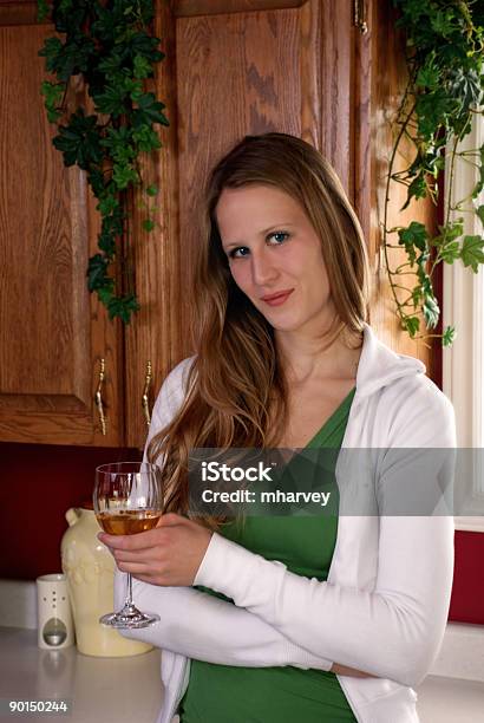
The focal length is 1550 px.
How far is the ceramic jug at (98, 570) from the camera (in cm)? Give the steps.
Opposite edges: (69, 508), (131, 656)
Physical size ≈ 27.9 cm
Apparent size = √((131 - 69)² + (656 - 508)²) = 160 px
Distance = focal length × physical size / apparent size = 1550 × 27.9 / 160 = 270.3 cm
